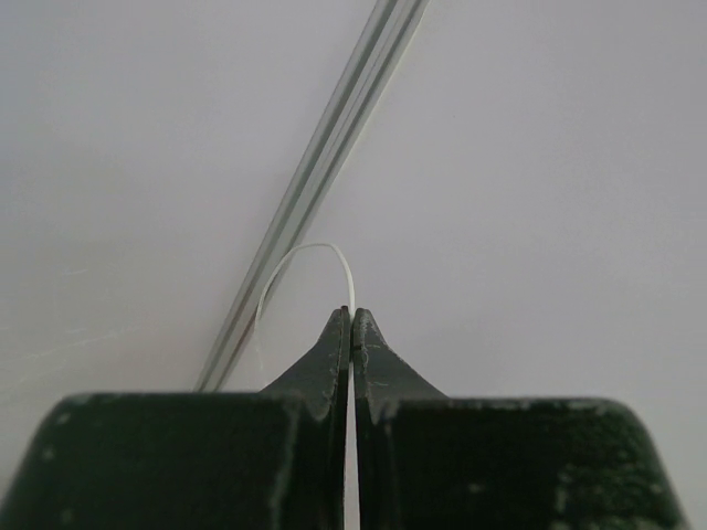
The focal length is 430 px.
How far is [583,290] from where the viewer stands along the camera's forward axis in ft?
1.137

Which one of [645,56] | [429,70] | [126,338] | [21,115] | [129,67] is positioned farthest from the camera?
[126,338]

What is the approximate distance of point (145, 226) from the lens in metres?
0.382

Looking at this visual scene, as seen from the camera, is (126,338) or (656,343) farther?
(126,338)

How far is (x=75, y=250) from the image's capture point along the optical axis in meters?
0.349

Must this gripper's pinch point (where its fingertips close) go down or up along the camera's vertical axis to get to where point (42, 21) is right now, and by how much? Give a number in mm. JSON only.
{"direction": "up", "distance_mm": 152}

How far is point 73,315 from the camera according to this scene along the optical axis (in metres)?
0.396

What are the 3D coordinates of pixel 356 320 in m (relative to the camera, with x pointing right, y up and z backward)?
(0.000, -0.016, -0.131)

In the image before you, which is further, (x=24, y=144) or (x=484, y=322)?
(x=484, y=322)

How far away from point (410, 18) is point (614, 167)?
22.3 cm

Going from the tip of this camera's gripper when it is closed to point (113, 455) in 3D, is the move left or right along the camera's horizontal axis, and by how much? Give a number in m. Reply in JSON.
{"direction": "left", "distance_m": 0.016}

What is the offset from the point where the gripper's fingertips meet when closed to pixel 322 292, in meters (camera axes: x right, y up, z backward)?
(-0.040, -0.011, -0.368)

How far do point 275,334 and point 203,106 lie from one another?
1.063ft

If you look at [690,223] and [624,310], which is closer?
[690,223]

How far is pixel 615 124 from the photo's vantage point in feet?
1.044

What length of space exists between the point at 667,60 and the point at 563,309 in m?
0.194

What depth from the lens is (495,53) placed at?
36.1 cm

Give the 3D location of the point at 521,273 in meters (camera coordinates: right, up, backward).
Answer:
(0.143, -0.004, -0.374)

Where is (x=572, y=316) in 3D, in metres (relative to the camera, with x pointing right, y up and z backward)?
(0.178, -0.040, -0.354)

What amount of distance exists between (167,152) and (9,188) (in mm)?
107

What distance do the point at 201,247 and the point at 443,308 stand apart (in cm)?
25.8

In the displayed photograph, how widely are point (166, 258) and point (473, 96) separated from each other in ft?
1.080

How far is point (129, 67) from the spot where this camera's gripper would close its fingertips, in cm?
24.8

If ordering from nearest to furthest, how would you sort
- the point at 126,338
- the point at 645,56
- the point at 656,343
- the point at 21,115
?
1. the point at 21,115
2. the point at 645,56
3. the point at 656,343
4. the point at 126,338

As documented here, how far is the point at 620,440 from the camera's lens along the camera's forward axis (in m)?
0.032

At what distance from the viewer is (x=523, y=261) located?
372 mm

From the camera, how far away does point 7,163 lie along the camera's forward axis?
0.889 ft
